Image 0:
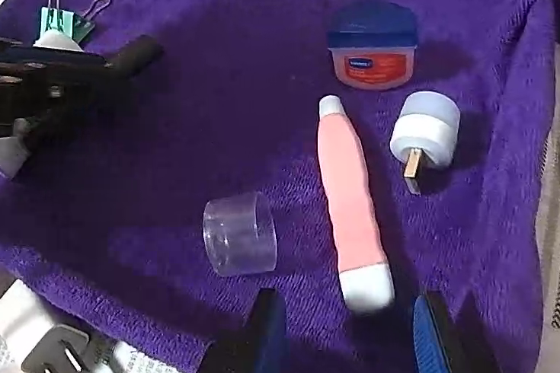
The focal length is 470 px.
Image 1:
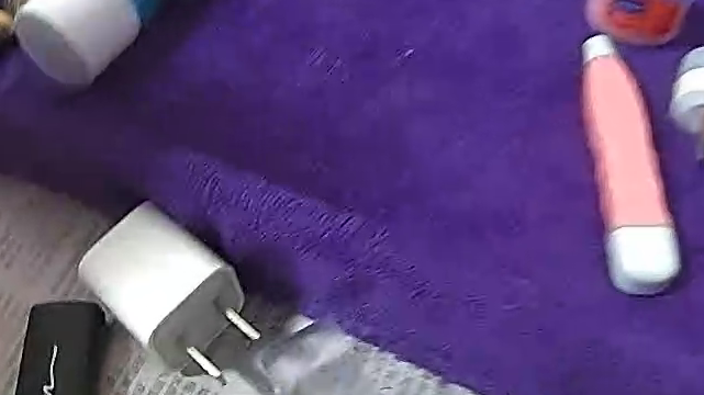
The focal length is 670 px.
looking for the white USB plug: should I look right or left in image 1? Left
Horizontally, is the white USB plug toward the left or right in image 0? Right
